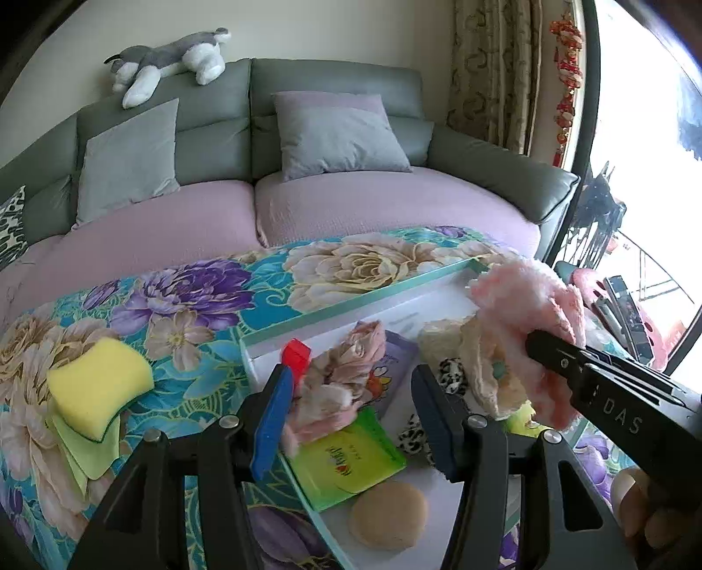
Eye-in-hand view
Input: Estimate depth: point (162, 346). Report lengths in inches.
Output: Approx. 9 in
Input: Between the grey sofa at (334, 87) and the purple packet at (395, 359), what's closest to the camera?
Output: The purple packet
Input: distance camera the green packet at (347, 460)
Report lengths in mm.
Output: Approx. 143 mm
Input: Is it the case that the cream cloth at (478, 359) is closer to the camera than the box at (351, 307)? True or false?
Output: True
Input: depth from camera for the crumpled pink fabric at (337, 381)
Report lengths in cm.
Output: Approx. 17 cm
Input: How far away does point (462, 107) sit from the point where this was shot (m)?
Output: Approx. 1.16 m
